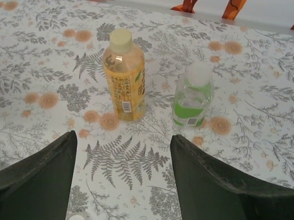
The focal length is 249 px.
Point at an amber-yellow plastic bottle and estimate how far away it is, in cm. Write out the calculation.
Pixel: (123, 82)
Opposite edges: (105, 74), (145, 74)
Size in the image = 145 − 105 = 40 px
Physical size ≈ 6.1 cm
Depth = focal length × physical size / size in the image = 249 × 6.1 / 40 = 38.0 cm
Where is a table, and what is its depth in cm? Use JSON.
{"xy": [17, 50], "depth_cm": 62.2}
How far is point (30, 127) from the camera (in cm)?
51.3
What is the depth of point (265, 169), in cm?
43.3
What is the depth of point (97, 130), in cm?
49.6
